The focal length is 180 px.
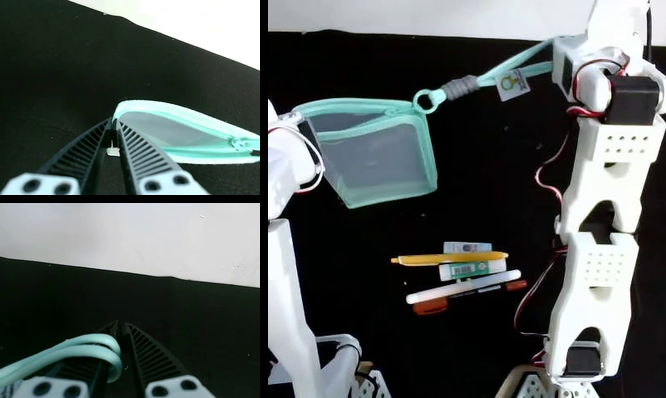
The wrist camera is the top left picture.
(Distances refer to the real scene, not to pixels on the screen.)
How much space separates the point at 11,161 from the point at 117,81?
19.9 cm

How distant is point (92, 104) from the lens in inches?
11.98

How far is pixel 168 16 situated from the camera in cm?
37.3

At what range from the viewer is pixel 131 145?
0.334 ft

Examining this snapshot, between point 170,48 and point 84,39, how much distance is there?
0.16 meters

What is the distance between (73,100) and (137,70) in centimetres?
12.5

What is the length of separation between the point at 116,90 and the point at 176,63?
5.06 inches

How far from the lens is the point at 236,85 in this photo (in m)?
0.36

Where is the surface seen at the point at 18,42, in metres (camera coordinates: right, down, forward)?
(-0.179, -0.087, 0.310)

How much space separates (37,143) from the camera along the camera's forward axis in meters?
0.28

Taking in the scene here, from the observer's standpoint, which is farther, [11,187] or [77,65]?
[77,65]

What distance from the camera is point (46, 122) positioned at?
0.29 meters

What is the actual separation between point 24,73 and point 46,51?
51mm

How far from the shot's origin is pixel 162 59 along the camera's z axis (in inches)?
13.76

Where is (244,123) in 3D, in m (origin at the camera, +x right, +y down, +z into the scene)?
(0.222, 0.053, 0.347)

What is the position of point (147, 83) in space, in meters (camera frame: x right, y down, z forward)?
(0.038, -0.021, 0.332)

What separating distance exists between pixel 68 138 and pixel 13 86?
120mm

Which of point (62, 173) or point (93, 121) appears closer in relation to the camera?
point (62, 173)

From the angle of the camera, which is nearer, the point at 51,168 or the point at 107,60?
the point at 51,168

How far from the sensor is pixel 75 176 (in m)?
0.08

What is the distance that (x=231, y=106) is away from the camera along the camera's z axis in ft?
1.15
